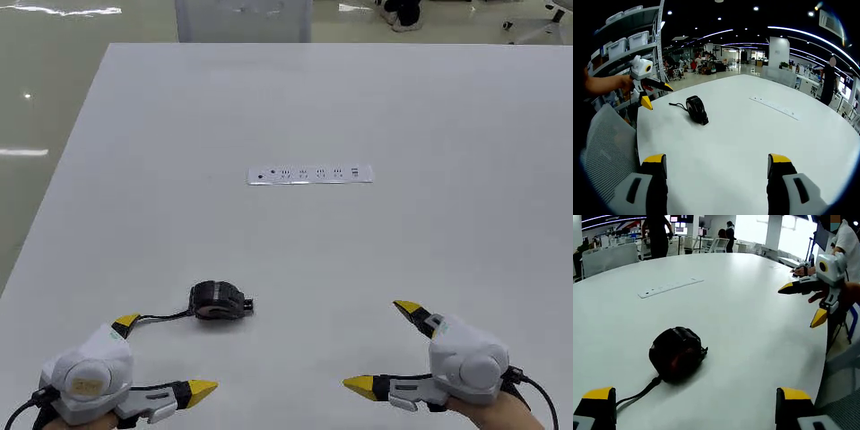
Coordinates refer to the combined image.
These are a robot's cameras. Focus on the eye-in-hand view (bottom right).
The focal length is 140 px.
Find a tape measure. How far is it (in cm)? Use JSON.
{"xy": [676, 353], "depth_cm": 20.5}
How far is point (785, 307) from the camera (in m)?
0.527
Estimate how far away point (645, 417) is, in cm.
18.3
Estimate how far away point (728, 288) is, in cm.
60.9
